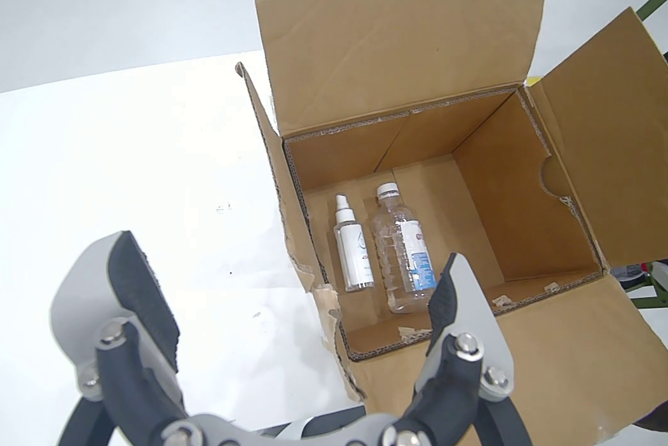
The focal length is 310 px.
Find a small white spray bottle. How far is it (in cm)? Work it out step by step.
Pixel: (353, 248)
Opposite edges: (341, 194), (360, 288)
Size in the image = sqrt((360 - 341)^2 + (288 - 194)^2) = 96 px
Real size: about 13.7 cm
Depth = focal length * real size / size in the image = 310 * 13.7 / 96 = 44.2 cm
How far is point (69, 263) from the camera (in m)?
0.434
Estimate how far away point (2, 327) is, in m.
0.408
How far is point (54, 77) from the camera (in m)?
1.172
